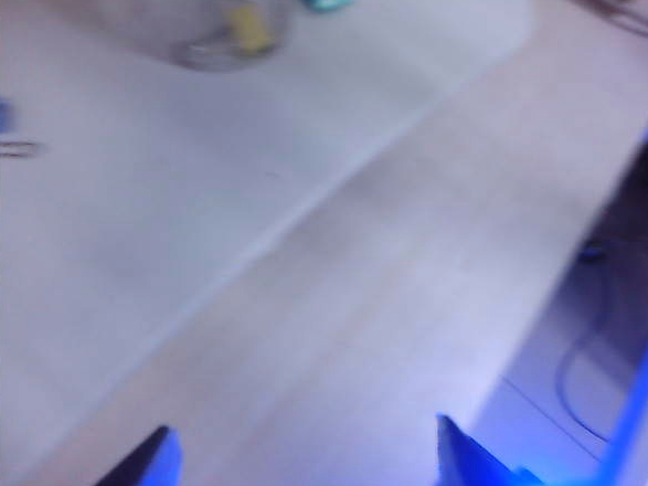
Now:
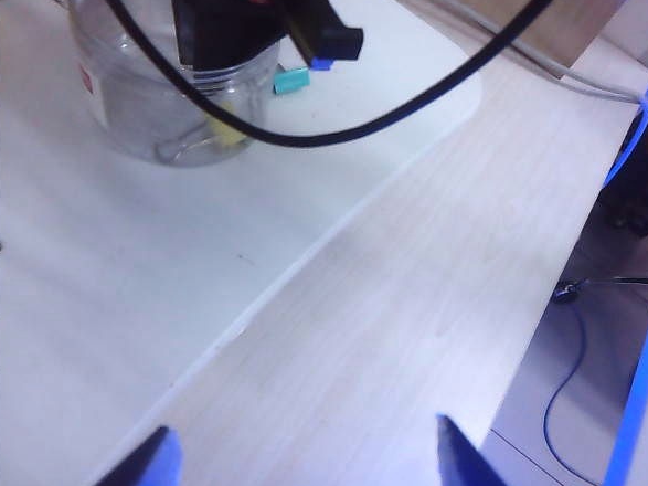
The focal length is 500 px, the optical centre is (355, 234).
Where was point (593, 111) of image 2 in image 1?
[644, 53]
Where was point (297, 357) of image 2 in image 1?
[321, 280]
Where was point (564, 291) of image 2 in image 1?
[591, 249]
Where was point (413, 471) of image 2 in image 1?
[428, 395]
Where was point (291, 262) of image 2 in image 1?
[320, 182]
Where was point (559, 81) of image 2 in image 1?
[610, 18]
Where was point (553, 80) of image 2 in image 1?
[605, 16]
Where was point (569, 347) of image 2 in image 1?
[590, 306]
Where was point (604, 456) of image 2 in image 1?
[615, 414]
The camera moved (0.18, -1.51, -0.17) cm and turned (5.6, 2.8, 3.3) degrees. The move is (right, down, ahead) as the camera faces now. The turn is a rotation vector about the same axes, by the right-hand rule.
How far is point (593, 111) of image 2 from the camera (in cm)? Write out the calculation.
Match in image 1: (644, 53)
Lens distortion: small
Corrected for the turn = (644, 53) rotated by (-5.6, -2.8, -3.3) degrees = (595, 96)
Parallax in y = 96 - 111 = -15 px
Pixels from centre = 96 - 234 = -138 px
Depth = (focal length * move down - pixels from centre * move ahead) / parallax = (500 * (-1.51) - (-138) * (-0.17)) / (-15) = (-755 - 23.46) / (-15) = -778.46 / (-15) = 51.9 cm
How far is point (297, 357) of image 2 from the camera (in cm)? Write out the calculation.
Match in image 1: (321, 280)
Lens distortion: small
Corrected for the turn = (321, 280) rotated by (-5.6, -2.8, -3.3) degrees = (300, 333)
Parallax in y = 333 - 357 = -24 px
Pixels from centre = 333 - 234 = 99 px
Depth = (focal length * move down - pixels from centre * move ahead) / parallax = (500 * (-1.51) - 99 * (-0.17)) / (-24) = (-755 - (-16.83)) / (-24) = -738.17 / (-24) = 30.8 cm
